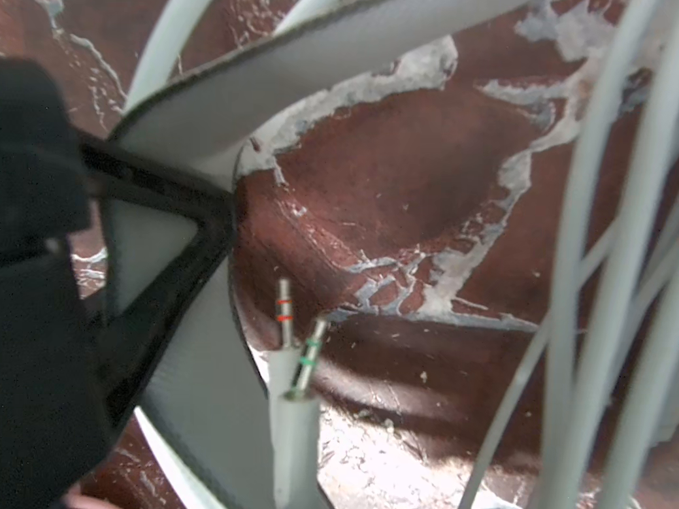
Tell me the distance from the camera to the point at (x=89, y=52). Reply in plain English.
Seen from the camera, the point at (x=89, y=52) lies at a depth of 15.4 centimeters.
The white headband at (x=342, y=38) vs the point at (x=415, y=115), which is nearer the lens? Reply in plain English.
Between the white headband at (x=342, y=38) and the point at (x=415, y=115), the one that comes first in depth is the white headband at (x=342, y=38).
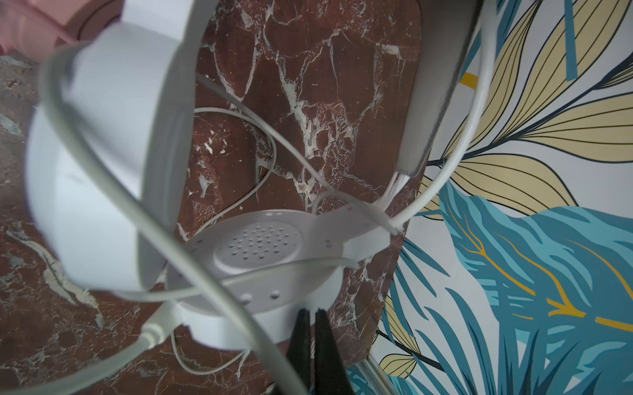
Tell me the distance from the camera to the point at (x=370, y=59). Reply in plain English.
Seen from the camera, the point at (x=370, y=59) lies at a depth of 30.3 centimeters.
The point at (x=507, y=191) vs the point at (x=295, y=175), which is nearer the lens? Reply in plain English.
Between the point at (x=507, y=191) and the point at (x=295, y=175), the one that comes first in depth is the point at (x=295, y=175).
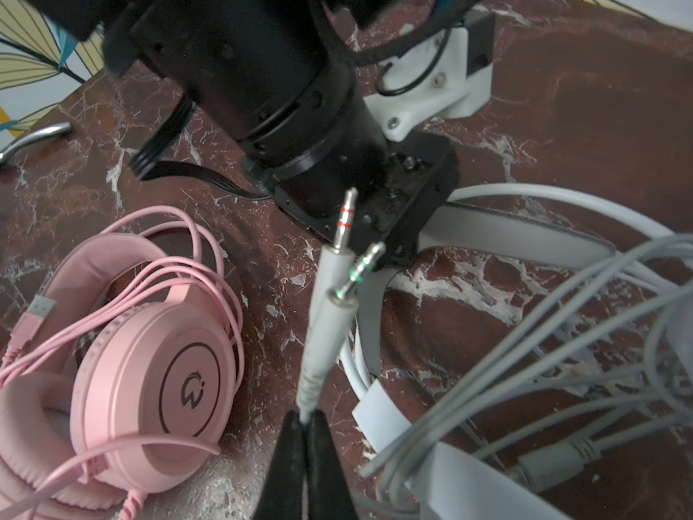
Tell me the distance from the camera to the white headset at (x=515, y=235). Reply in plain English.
Seen from the camera, the white headset at (x=515, y=235) lies at a depth of 19.3 centimeters.
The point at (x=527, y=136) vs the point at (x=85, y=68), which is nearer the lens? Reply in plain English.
Between the point at (x=527, y=136) and the point at (x=85, y=68), the one that comes first in depth is the point at (x=527, y=136).
